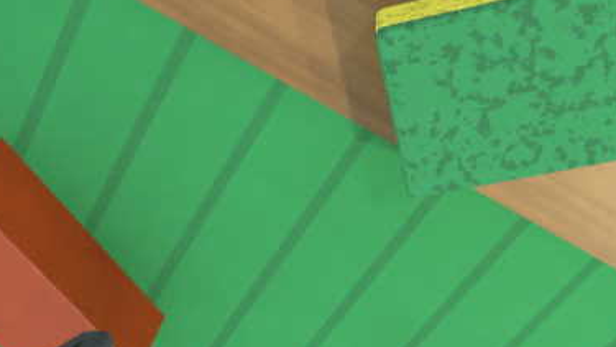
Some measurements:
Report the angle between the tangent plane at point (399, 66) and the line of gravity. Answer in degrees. ~90°
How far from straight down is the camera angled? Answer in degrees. ~25°
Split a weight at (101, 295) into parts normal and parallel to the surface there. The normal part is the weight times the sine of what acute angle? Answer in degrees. ~0°
